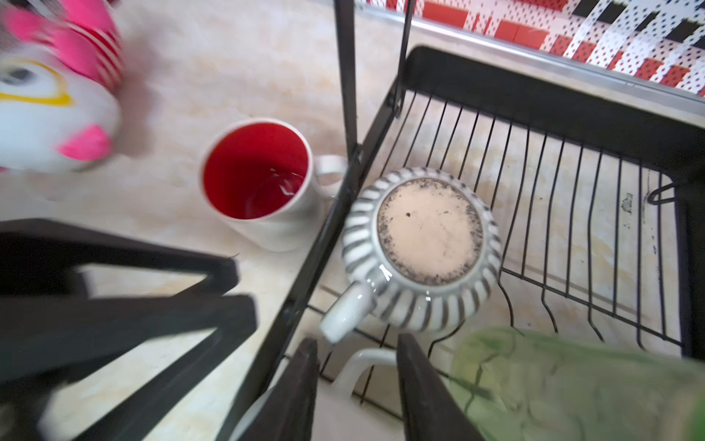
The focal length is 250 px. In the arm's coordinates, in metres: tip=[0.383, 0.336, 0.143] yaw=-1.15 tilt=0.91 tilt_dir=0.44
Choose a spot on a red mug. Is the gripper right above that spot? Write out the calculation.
Red mug: pixel (255, 143)
Spot straight below the gripper: (359, 351)
Offset right in the image ≈ -0.090 m
Offset up in the image ≈ 0.151 m
Image right, in the arm's axes = (cos(yaw), sin(yaw)) = (cos(-1.15), sin(-1.15)) = (0.408, -0.913)
Image up, in the arm's axes = (-sin(yaw), cos(yaw)) = (0.913, 0.408)
Move = offset right * image right + offset up * image up = -0.090 * (0.408, -0.913) + 0.151 * (0.913, 0.408) = (0.101, 0.144) m
Goal = tip + move = (0.383, 0.336) + (0.101, 0.144) = (0.484, 0.480) m
Length of the move = sqrt(0.101^2 + 0.144^2) = 0.176 m
Lined up (within 0.02 m)? 0.176 >= 0.02, so no
